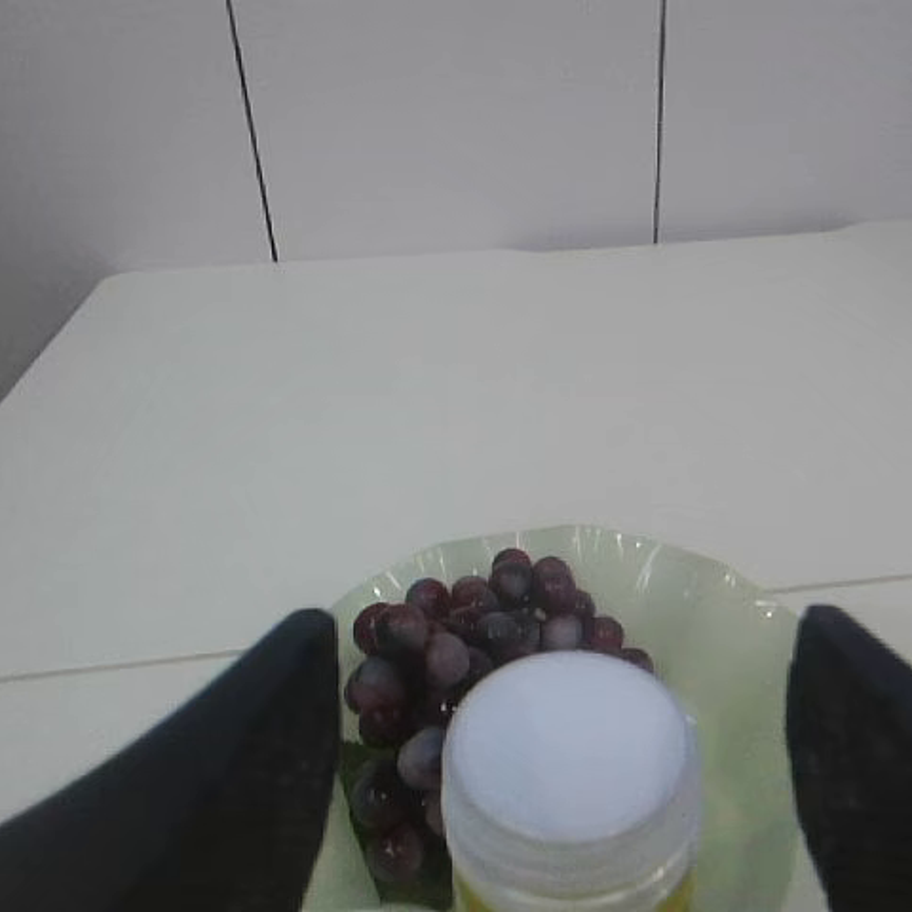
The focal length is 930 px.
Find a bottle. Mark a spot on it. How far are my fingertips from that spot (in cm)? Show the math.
Where the fingertips would meet: pixel (563, 671), depth ≈ 12.0 cm
Bottle: pixel (572, 768), depth ≈ 14.0 cm
Ahead = object depth − fingertip depth = 14.0 − 12.0 = 2.0 cm
Right of the fingertips ≈ 0.2 cm
Down from the fingertips ≈ 1.9 cm
Distance = √(ahead² + right² + down²) = √(2.0² + 0.2² + 1.9²) = 2.8 cm
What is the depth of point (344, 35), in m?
0.843
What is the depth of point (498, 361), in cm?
73.1
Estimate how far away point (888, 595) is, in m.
0.472
